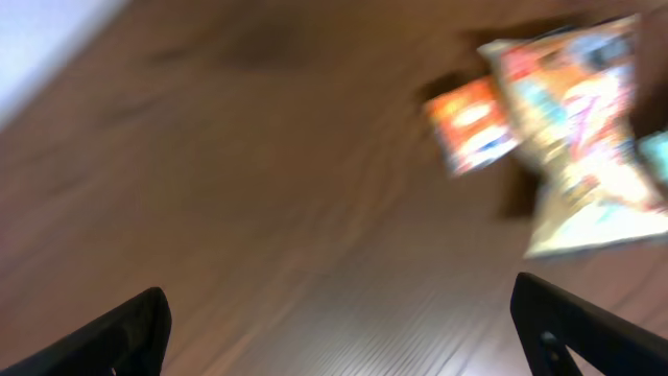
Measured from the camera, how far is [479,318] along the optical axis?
331mm

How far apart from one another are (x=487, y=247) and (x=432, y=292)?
7.2cm

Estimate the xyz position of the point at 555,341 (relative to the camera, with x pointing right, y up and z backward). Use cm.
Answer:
(5.1, -3.5, -7.7)

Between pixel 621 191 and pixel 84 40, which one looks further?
pixel 84 40

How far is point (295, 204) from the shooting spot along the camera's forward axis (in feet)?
1.122

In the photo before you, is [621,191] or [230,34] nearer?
[621,191]

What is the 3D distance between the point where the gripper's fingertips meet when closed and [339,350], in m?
0.268

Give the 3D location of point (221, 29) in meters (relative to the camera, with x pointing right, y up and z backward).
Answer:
(-0.115, 0.165, -0.355)

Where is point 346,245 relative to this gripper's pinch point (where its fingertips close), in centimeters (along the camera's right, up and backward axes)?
(1.5, -2.4, -24.4)

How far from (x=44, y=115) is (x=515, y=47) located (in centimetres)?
47.8

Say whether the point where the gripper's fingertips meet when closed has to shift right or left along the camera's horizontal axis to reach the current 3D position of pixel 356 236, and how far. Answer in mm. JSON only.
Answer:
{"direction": "right", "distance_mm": 26}

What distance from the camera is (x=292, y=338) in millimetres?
333

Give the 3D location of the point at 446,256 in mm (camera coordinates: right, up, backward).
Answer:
(115, -69, -336)

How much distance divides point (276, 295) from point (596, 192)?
30.7 centimetres

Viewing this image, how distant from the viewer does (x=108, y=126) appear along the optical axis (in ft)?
1.147

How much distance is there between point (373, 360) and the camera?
330mm

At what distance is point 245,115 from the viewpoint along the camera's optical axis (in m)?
0.349

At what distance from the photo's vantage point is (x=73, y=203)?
1.131 feet

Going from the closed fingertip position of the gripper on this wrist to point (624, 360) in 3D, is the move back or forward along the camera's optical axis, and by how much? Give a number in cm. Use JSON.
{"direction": "back", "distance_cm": 3.8}

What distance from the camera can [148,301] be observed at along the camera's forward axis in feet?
0.278

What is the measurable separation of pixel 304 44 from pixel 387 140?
0.133m

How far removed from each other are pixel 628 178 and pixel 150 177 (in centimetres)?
46.5

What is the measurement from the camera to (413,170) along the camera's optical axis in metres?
0.343

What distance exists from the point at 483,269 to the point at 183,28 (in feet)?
1.301
